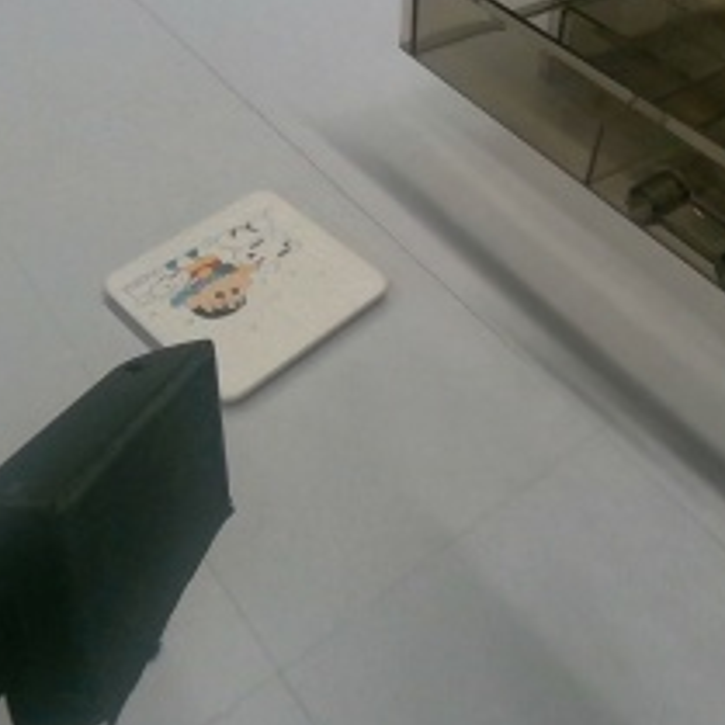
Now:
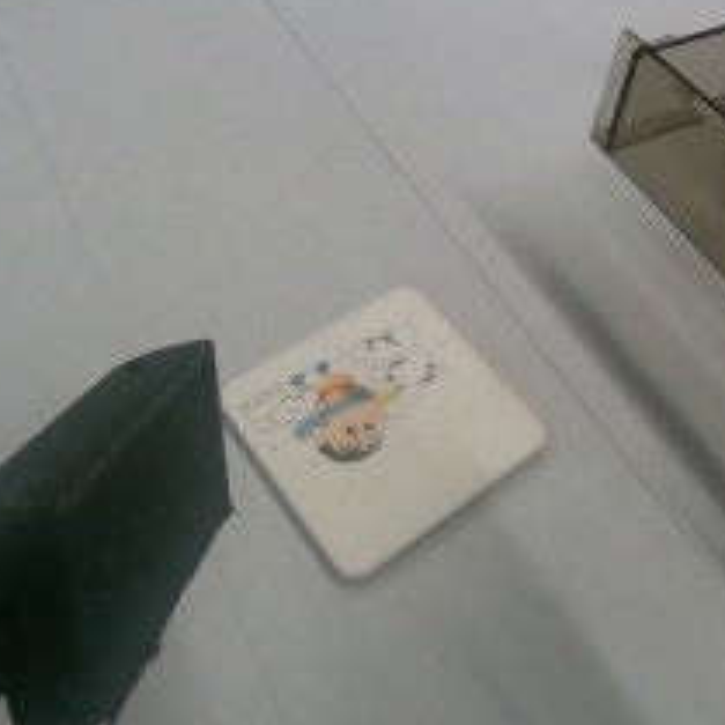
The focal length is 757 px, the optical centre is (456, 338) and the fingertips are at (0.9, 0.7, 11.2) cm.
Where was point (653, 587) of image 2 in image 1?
[483, 384]
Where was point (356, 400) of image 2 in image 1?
[223, 273]
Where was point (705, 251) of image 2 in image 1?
[524, 137]
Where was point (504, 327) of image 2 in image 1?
[349, 213]
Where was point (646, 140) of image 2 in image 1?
[451, 44]
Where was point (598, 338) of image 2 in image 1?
[429, 214]
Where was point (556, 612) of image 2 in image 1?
[404, 409]
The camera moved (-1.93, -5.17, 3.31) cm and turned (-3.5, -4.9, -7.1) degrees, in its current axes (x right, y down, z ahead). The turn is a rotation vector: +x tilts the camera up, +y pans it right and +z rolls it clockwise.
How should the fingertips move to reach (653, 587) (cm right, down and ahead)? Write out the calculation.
Match in image 1: (483, 384)
Lens distortion: small
Corrected for the turn = (483, 384) rotated by (3.5, 4.9, 7.1) degrees = (545, 345)
Parallax in y = 345 - 587 = -242 px
Pixels from centre = 345 - 338 = 7 px
Depth = (focal length × move down - pixels from centre × move ahead) / parallax = (757 × (-5.17) - 7 × 3.31) / (-242) = (-3913.69 - 23.17) / (-242) = -3936.86 / (-242) = 16.3 cm
Right of the camera = (x - centre x) × depth / focal length = (653 - 456) × 16.3 / 757 = 4.2 cm
Down from the camera = (y - centre y) × depth / focal length = (587 - 338) × 16.3 / 757 = 5.4 cm
Offset = (right, down, depth) - fingertips = (4.2, 5.4, 16.3) - (0.9, 0.7, 11.2) = (3.3, 4.7, 5.1) cm
Between the fingers? no
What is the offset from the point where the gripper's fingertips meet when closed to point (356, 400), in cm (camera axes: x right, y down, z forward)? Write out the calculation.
Match in image 1: (223, 273)
Lens distortion: small
Corrected for the turn = (223, 273) rotated by (3.5, 4.9, 7.1) degrees = (303, 204)
Parallax in y = 204 - 400 = -196 px
Pixels from centre = 204 - 338 = -134 px
Depth = (focal length × move down - pixels from centre × move ahead) / parallax = (757 × (-5.17) - (-134) × 3.31) / (-196) = (-3913.69 - (-443.54)) / (-196) = -3470.15 / (-196) = 17.7 cm
Right of the camera = (x - centre x) × depth / focal length = (356 - 456) × 17.7 / 757 = -2.3 cm
Down from the camera = (y - centre y) × depth / focal length = (400 - 338) × 17.7 / 757 = 1.4 cm
Offset = (right, down, depth) - fingertips = (-2.3, 1.4, 17.7) - (0.9, 0.7, 11.2) = (-3.2, 0.7, 6.5) cm
Between the fingers? no
